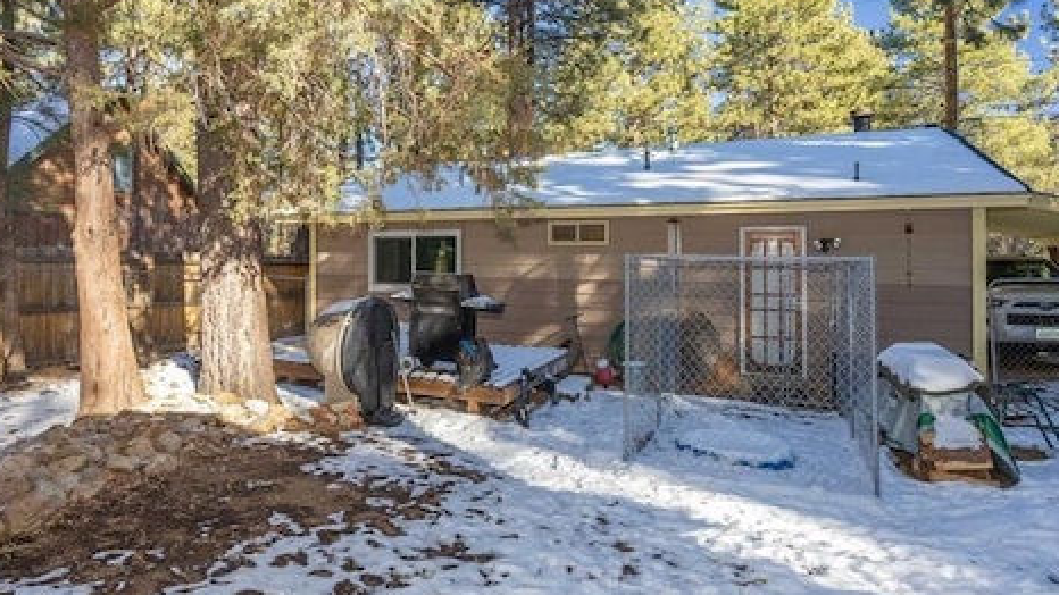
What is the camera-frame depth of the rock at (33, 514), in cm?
380.1
